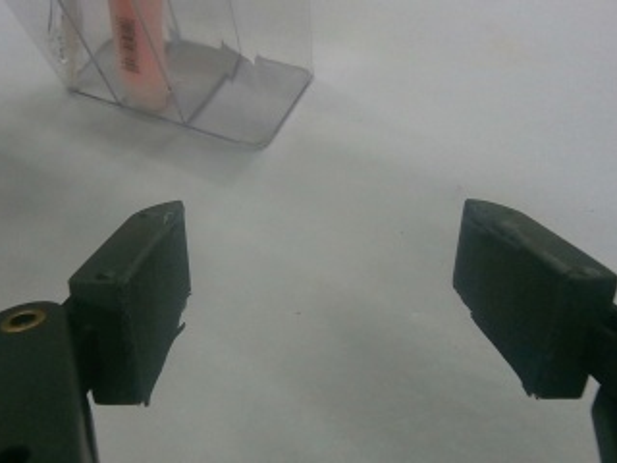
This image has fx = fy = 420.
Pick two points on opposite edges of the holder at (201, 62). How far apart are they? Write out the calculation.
True size ≈ 13.1 cm
Opposite edges: (56, 73), (311, 73)
Size in pixels = 311 − 56 = 255 px
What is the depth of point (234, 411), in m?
0.13
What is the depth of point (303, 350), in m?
0.14
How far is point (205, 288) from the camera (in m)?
0.16
